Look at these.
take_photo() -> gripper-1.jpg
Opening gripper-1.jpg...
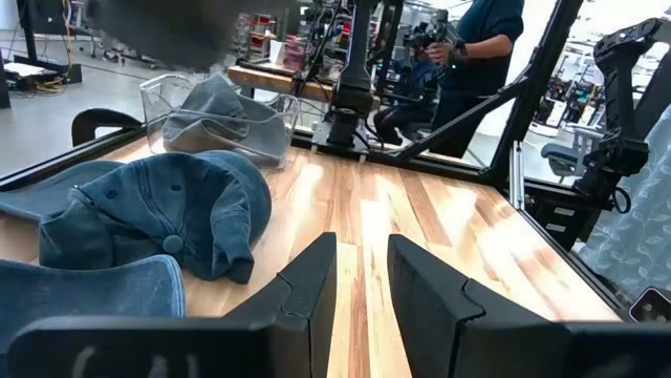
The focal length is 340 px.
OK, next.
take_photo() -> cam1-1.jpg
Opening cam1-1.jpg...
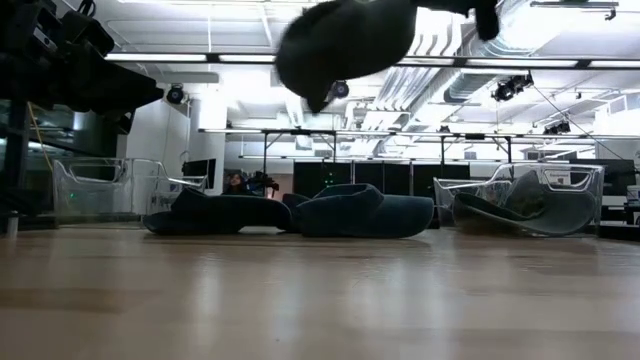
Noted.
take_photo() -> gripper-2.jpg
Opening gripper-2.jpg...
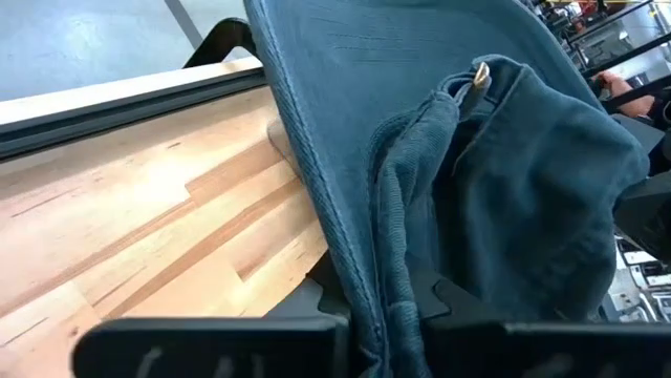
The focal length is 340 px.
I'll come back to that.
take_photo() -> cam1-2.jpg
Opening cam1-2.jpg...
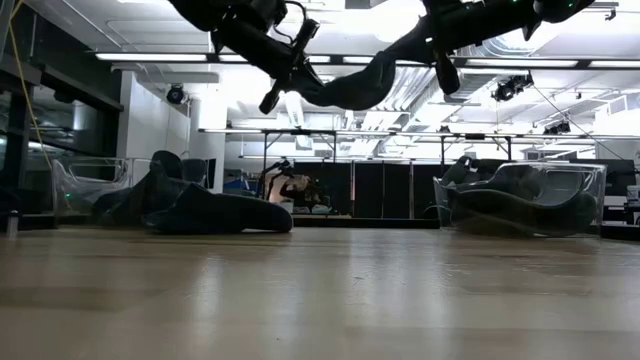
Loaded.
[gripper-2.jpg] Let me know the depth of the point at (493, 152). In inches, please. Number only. 5.9
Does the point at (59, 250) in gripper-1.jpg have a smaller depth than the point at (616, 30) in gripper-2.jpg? Yep.
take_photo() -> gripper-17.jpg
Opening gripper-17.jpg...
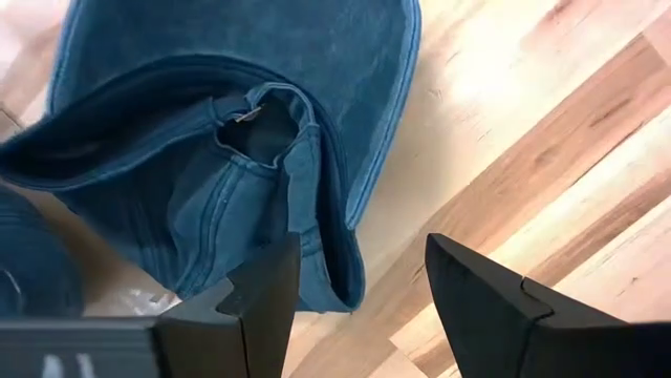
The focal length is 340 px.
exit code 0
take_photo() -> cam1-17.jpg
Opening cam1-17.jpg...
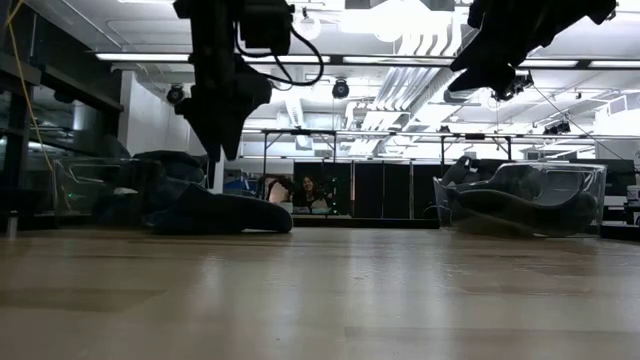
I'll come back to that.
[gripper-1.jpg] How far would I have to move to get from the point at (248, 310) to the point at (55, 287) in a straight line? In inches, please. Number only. 11.5
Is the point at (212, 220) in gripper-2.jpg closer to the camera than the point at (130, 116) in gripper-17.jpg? Nope.
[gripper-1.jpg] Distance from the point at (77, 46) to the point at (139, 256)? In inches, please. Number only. 241.8
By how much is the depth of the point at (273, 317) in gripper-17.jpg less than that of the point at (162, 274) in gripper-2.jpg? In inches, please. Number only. 8.5
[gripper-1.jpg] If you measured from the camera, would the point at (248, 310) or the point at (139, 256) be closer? point at (248, 310)
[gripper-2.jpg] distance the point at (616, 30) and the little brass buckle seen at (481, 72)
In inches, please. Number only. 145.1
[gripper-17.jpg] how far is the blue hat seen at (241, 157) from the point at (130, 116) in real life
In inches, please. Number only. 2.4
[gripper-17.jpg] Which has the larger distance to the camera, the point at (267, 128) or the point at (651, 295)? point at (651, 295)
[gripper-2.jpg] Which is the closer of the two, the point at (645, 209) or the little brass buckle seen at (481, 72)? little brass buckle seen at (481, 72)
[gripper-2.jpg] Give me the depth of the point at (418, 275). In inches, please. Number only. 2.9
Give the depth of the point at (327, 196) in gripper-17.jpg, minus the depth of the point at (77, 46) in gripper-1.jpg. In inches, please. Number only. -183.0
